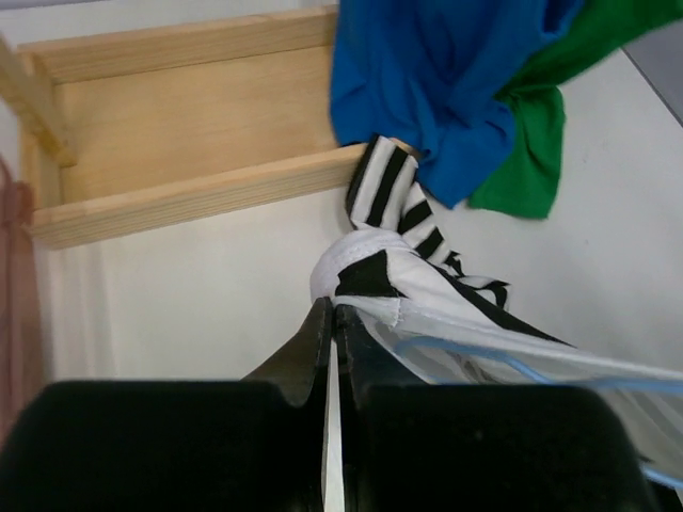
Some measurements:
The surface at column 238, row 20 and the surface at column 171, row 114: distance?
Around 144 millimeters.
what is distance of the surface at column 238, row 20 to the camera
Around 508 millimeters.
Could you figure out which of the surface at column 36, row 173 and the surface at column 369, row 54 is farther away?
The surface at column 369, row 54.
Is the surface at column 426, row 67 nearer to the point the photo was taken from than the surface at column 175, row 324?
No.
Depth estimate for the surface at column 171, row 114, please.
Around 493 millimeters.
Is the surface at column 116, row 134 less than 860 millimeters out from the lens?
Yes.
